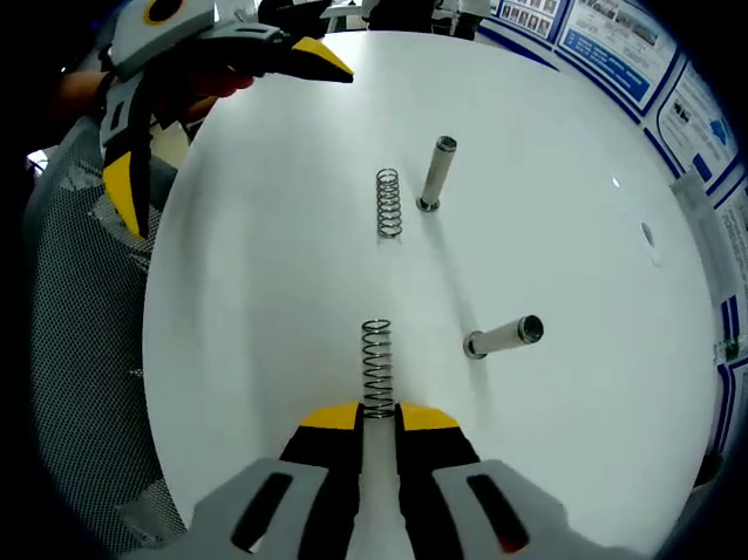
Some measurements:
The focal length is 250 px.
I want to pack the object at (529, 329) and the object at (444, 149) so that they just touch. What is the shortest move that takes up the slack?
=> About 0.085 meters
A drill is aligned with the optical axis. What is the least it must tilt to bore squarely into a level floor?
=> About 21 degrees
